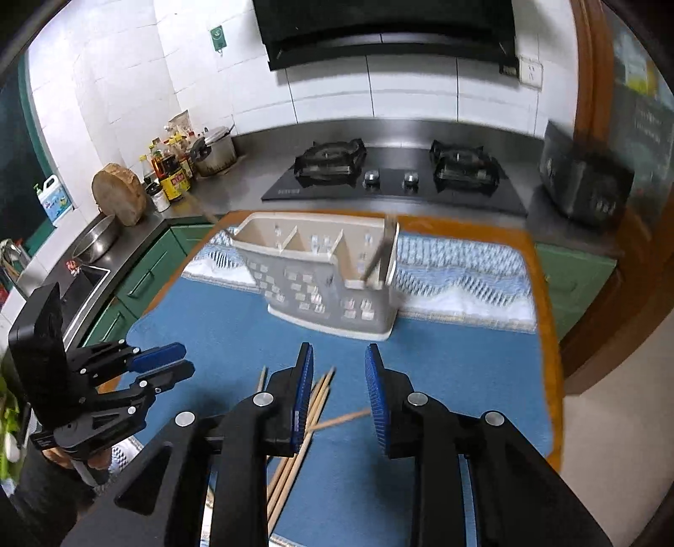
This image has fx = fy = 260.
From the look of it, point [319, 372] is 12.5 inches from the camera.
The estimated distance from point [379, 339] to point [506, 202] is 21.1 inches.
Behind point [379, 339], at a greater camera distance, sits point [322, 188], by 14.6 inches.
From the viewpoint of this photo, point [506, 202] is 21.7 inches away.
The range from the camera to point [319, 229] is 12.0 inches.
From where the picture was taken, point [417, 443] is about 2.5 inches away.
The range from the camera to point [409, 134] is 33.0 inches.
